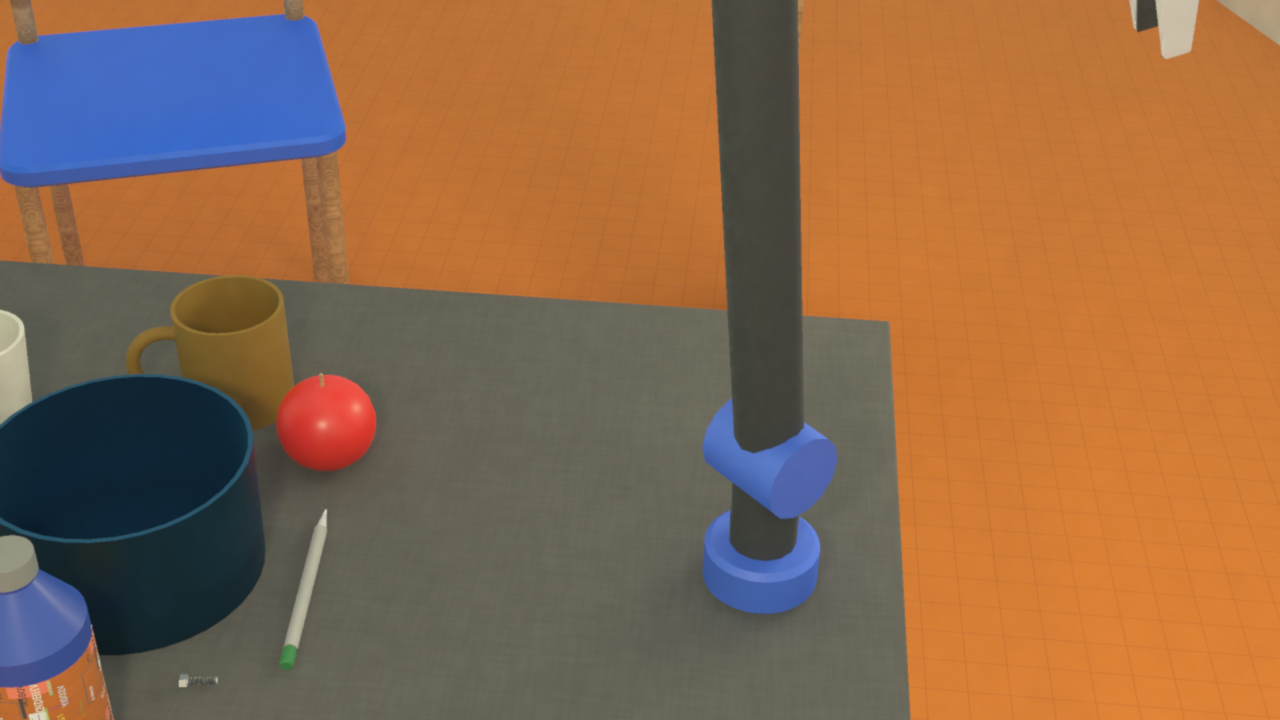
depth of the pen near (303, 595)
(in millimeters) Digits only.
1055

How far from the camera would you say the bolt near (195, 681) is in millimeters? Digits only.
997

Which object, the pot near (136, 483) or the point at (753, 389), has more distance to the camera?
pot near (136, 483)

Find the depth of the mug near (233, 355). (in millimeters) Digits only.
1168

I want to know how far the point at (693, 453) is from the camera. (in millimeters) Digits only.
1198

Determine the distance from the bolt near (195, 681) to the pen near (303, 595). (in millimeters) Digits only.
90

Straight-line distance, the point at (753, 389) to the pot near (136, 483) in millimeters? Digits only.
459

